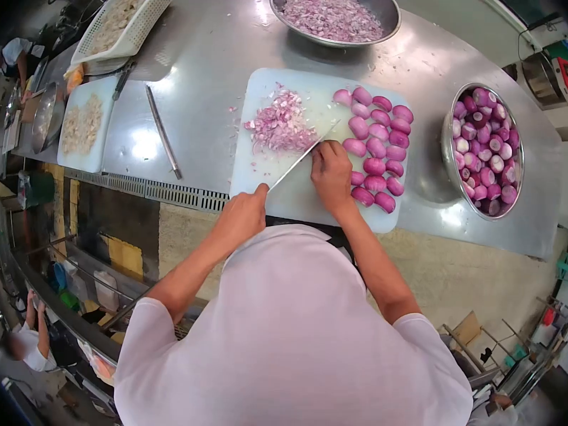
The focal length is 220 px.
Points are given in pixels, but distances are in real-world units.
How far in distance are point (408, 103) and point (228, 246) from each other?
0.541 meters

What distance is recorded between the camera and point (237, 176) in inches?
18.58

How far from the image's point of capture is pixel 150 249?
62.27 inches

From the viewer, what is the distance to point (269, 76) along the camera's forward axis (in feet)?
1.430

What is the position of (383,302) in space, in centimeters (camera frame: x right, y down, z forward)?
(19.6, 17.7, 37.2)

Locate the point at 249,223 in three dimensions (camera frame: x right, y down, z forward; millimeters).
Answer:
(-55, 16, 354)

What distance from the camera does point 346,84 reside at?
435mm

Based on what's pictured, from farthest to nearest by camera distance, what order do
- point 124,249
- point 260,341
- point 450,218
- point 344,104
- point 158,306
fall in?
1. point 124,249
2. point 450,218
3. point 344,104
4. point 158,306
5. point 260,341

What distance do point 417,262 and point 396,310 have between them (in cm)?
138.5

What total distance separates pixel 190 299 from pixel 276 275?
0.576ft

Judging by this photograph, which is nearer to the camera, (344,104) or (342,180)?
(342,180)

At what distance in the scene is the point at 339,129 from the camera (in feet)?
1.475

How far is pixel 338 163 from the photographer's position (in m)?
0.375

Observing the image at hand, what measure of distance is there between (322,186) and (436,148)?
0.380m

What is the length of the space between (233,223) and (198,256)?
8.4 cm

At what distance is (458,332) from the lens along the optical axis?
1531mm

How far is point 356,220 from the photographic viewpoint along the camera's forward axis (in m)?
0.392

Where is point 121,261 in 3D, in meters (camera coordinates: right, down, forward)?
(-1.586, 0.467, 1.656)

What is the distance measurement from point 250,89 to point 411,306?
0.561 meters

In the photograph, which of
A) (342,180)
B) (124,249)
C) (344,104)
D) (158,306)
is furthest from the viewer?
(124,249)

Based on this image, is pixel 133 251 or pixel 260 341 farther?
pixel 133 251

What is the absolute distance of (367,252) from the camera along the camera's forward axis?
1.250 ft

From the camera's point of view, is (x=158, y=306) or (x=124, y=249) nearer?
(x=158, y=306)
